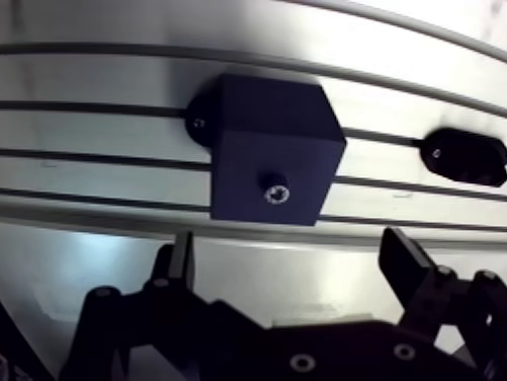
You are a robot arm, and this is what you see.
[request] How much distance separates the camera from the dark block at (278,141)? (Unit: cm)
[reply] 21.9 centimeters
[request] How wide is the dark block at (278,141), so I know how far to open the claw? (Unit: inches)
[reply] 3.0 inches
